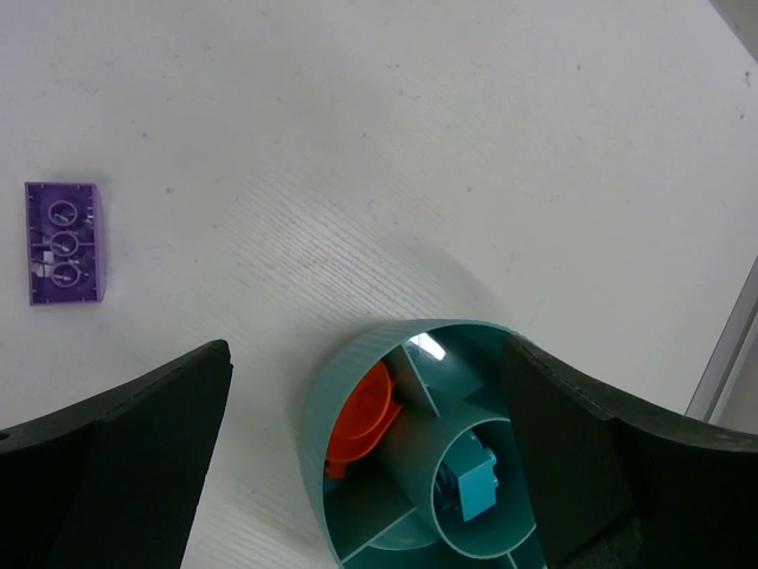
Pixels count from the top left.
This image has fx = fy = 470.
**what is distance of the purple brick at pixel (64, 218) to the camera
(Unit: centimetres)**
24.2 cm

